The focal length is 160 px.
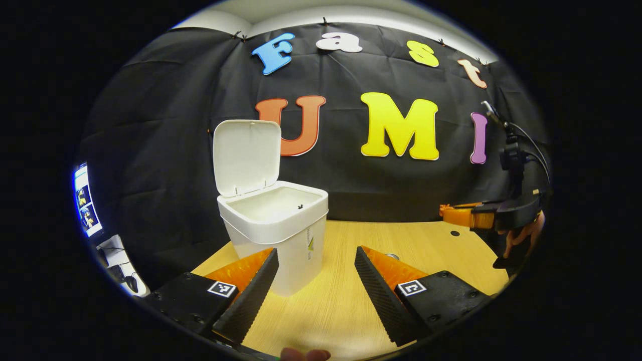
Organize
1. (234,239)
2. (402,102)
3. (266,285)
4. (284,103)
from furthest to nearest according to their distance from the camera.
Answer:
(284,103) → (402,102) → (234,239) → (266,285)

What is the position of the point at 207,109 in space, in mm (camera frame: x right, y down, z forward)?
(-581, -452, 587)

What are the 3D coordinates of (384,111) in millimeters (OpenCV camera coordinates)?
(258, -337, 540)

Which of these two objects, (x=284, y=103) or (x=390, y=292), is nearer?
(x=390, y=292)

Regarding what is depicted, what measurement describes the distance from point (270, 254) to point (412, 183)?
0.65 m

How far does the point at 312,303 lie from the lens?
0.31 meters

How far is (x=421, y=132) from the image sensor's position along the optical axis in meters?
0.53

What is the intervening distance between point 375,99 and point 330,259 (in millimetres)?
707

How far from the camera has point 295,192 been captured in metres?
0.42

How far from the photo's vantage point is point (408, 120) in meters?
0.53

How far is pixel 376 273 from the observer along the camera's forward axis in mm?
92

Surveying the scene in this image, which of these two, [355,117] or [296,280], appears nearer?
[296,280]

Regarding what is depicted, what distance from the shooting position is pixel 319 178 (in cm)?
64.6

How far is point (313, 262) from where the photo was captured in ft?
1.21

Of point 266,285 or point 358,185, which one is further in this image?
point 358,185

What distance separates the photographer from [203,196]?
65.8 cm

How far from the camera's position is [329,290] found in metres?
0.36

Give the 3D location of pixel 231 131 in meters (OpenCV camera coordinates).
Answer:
(-0.187, -0.130, 0.283)

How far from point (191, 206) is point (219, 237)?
0.898 ft

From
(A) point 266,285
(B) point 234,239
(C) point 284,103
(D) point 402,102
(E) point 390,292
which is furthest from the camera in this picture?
(C) point 284,103

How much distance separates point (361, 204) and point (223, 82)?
3.361 feet

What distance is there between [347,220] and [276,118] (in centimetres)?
60.9

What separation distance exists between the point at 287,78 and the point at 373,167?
59.8cm
